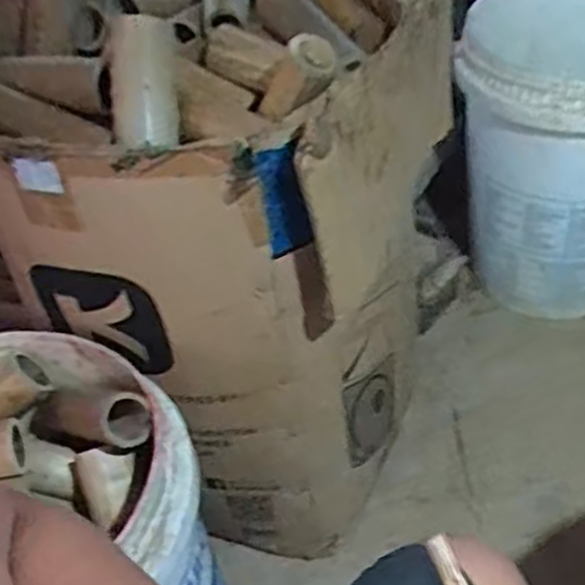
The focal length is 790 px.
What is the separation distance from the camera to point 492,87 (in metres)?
1.299

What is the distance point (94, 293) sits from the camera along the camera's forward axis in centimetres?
86.0

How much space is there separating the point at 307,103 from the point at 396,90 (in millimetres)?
159

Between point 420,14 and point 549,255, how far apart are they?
578 mm

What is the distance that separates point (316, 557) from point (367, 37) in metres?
0.739

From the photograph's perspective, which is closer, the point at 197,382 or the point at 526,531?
the point at 197,382

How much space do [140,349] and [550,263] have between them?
0.806 m

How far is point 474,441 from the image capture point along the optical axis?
131.1cm

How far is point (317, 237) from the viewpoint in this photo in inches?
31.33

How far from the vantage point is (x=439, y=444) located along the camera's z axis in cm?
132.5

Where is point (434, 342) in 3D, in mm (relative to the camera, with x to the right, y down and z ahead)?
(264, 92, 1443)

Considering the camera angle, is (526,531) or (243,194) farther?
(526,531)

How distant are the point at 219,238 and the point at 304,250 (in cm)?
9.0

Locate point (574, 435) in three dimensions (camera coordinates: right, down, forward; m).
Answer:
(0.472, 0.237, 1.257)

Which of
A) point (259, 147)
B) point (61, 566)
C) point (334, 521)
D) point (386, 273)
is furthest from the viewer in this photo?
point (334, 521)

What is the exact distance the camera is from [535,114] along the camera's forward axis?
1239 mm

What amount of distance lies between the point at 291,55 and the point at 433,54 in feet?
0.919

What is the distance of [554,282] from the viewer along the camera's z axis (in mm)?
1407

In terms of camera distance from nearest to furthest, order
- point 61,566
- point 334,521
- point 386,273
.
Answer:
point 61,566 < point 386,273 < point 334,521

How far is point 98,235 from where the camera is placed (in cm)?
79.4

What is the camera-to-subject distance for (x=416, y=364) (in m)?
1.380

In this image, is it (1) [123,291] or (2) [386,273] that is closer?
(1) [123,291]

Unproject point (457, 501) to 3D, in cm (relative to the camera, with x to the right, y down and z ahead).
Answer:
(26.8, 33.9, 123.3)
